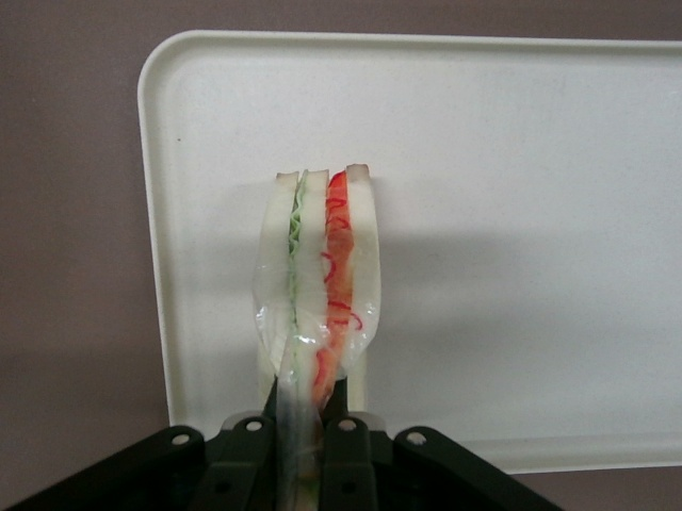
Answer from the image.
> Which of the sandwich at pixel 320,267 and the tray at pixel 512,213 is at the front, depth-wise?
The sandwich.
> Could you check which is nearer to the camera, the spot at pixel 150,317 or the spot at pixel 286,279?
The spot at pixel 286,279.
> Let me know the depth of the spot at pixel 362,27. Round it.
Approx. 22 cm.
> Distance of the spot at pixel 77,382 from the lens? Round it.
Approx. 25 cm.
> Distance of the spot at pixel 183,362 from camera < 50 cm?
Yes.
